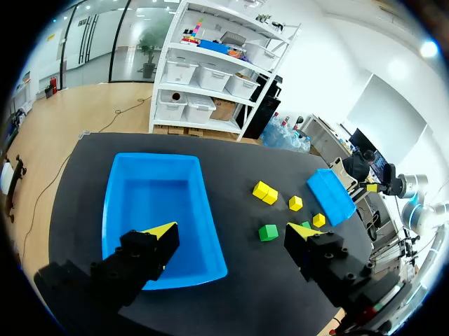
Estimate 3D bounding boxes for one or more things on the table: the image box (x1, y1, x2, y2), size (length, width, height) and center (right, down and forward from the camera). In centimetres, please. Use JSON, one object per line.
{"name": "green cube", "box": [259, 225, 279, 241], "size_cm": [3.3, 3.2, 2.9], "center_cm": [9.4, 14.6, 29.4]}
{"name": "yellow cube", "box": [253, 181, 269, 200], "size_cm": [3.6, 2.8, 3.0], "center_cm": [9.2, 6.1, 37.8]}

